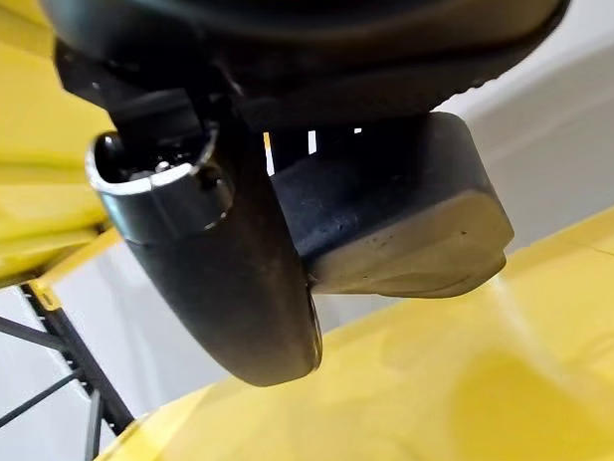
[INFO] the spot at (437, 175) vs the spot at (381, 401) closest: spot at (437, 175)
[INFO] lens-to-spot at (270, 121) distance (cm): 5.8
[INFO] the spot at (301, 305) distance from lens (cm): 7.4
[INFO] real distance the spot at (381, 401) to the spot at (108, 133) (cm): 30.2
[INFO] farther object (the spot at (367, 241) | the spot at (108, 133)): spot at (367, 241)
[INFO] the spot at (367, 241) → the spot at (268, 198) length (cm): 3.0
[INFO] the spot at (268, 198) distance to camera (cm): 6.3
